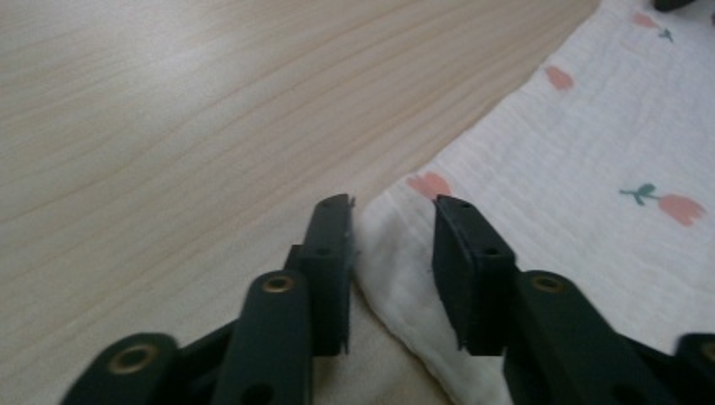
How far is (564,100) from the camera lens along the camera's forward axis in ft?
0.54

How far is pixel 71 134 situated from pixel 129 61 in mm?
37

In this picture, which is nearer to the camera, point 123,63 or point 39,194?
point 39,194

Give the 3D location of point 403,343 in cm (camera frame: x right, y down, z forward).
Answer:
(1.3, 3.9, 10.1)

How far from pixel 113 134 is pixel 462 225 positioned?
0.11 meters

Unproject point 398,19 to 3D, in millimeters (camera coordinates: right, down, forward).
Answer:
(21, -89, 177)

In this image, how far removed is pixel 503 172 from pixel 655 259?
6.0cm

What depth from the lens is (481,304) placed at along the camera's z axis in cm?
7.2

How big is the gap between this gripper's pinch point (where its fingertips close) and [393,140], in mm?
39

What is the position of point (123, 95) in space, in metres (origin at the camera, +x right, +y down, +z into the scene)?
(-0.083, -0.038, 0.129)

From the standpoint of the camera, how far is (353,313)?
0.338 feet

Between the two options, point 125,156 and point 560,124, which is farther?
point 560,124

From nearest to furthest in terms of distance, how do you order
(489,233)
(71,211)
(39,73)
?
1. (489,233)
2. (71,211)
3. (39,73)

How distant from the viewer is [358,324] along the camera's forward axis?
10.2 centimetres

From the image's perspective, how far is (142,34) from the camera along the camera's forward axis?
0.14 metres

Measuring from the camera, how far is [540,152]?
145 mm

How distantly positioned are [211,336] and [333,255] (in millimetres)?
26

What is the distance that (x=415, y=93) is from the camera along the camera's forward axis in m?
0.15

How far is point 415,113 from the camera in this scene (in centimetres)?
14.6

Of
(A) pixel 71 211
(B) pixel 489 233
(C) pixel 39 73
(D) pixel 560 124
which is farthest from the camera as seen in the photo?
(D) pixel 560 124

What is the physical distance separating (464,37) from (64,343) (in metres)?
0.19

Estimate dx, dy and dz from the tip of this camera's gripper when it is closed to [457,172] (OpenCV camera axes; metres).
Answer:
(0.027, -0.017, 0.021)

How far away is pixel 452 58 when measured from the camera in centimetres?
16.8

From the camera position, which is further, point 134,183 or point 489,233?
point 134,183

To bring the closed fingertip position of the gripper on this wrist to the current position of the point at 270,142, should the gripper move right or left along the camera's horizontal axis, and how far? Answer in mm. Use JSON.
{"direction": "left", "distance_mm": 41}

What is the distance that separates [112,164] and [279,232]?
2.27 inches

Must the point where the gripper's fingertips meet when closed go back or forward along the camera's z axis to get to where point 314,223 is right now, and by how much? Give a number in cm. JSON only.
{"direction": "back", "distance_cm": 2.8}
